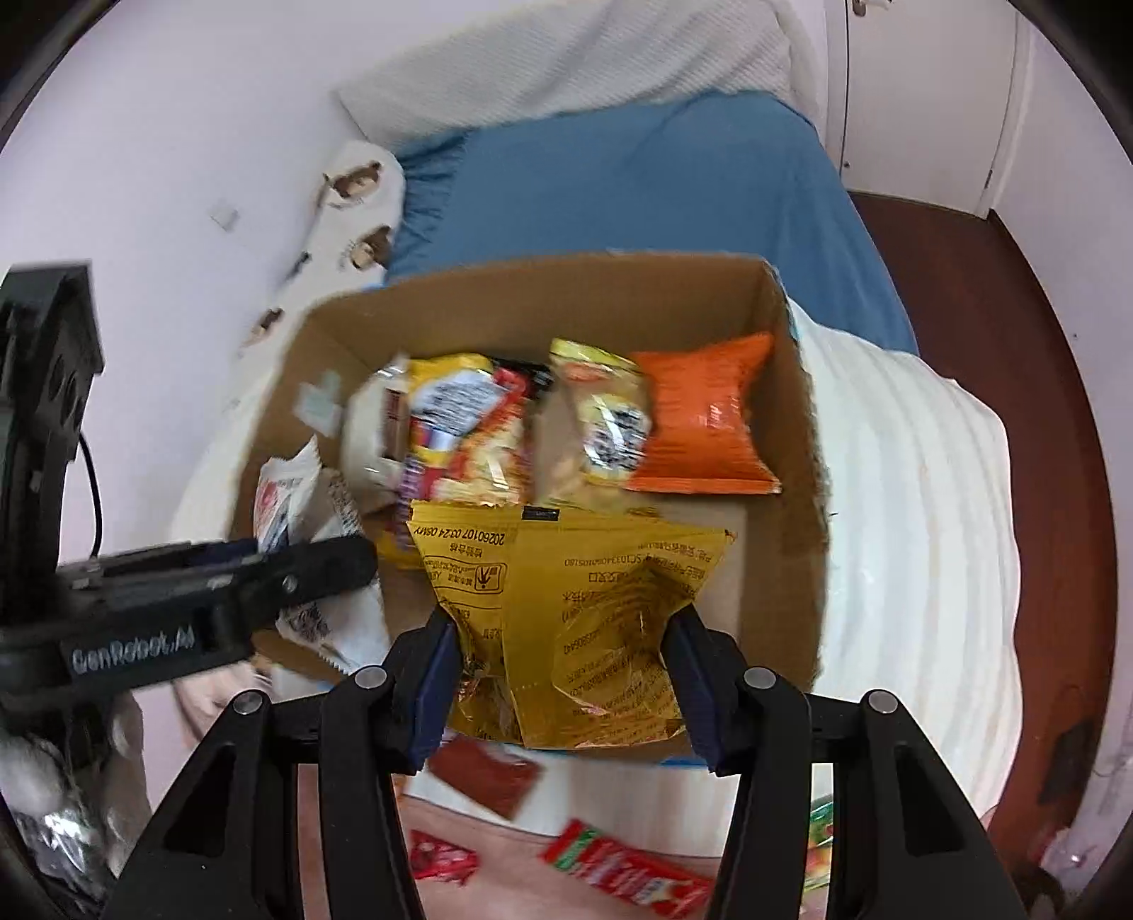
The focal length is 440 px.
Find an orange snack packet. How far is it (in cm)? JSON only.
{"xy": [698, 445], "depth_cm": 22.3}
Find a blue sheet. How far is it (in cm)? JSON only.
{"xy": [706, 174], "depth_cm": 81.4}
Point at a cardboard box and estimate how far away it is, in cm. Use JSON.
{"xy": [623, 305], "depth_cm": 26.0}
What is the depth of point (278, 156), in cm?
88.2
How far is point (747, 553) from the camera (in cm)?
25.6
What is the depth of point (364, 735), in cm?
5.8
